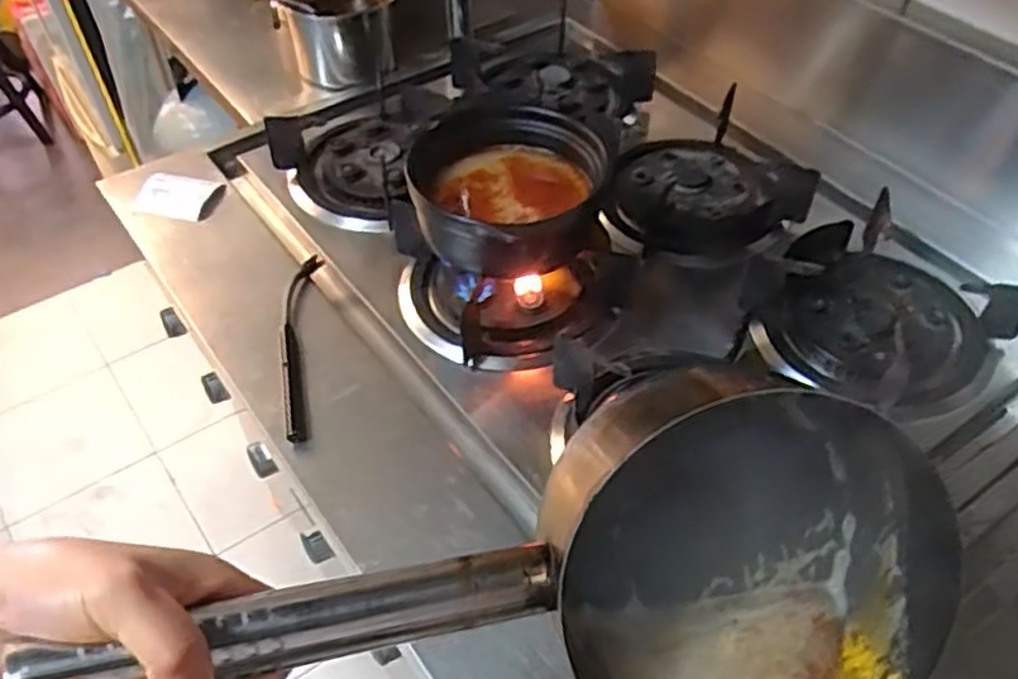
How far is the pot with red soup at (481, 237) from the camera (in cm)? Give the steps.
Opposite edges: (404, 171), (612, 171)
Actual size ≈ 19.0 cm
Apparent size = 612 − 404 = 208 px
Focal length ≈ 810 px
Depth = focal length × actual size / apparent size = 810 × 19.0 / 208 = 74.0 cm
